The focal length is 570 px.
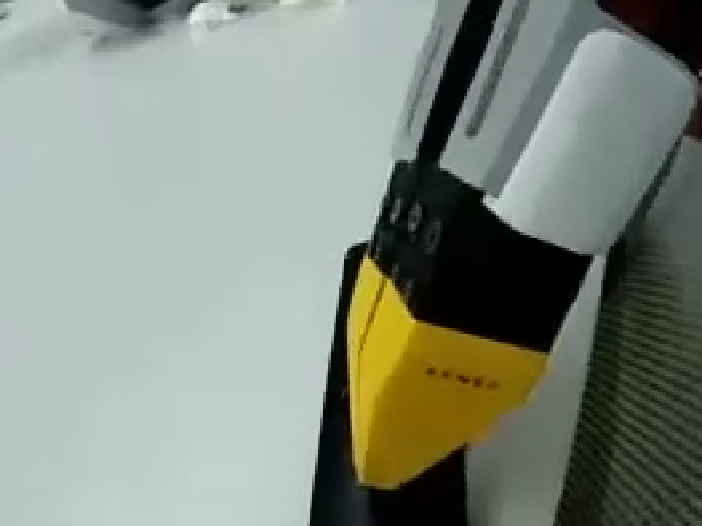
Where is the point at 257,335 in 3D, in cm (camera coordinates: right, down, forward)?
(-3.2, 2.4, 19.0)

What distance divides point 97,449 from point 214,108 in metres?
0.237

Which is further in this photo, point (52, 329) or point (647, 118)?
point (52, 329)

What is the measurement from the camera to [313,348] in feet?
0.602

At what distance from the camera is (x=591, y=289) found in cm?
19.6

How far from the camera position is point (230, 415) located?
165mm

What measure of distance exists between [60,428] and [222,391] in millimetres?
58

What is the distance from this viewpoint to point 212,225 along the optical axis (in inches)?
9.47

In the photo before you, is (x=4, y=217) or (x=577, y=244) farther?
(x=4, y=217)

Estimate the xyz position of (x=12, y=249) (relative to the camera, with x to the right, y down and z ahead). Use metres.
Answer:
(-0.166, -0.008, 0.240)

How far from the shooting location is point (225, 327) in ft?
0.635

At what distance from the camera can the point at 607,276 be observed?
0.221 meters

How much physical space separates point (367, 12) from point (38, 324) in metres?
0.409

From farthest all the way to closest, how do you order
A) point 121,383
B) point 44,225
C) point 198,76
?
point 198,76, point 44,225, point 121,383

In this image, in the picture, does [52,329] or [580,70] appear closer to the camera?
[580,70]

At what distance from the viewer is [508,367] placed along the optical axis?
86mm

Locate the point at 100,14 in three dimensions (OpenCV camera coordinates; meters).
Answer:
(-0.240, -0.234, 0.459)

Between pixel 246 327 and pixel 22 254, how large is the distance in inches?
5.13

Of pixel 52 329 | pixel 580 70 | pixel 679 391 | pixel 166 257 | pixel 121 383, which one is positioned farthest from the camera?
pixel 166 257

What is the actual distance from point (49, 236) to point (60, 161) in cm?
8.1

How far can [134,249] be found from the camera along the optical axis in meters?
0.231

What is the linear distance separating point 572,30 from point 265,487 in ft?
0.438

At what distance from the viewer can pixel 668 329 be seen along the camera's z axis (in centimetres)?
17.0
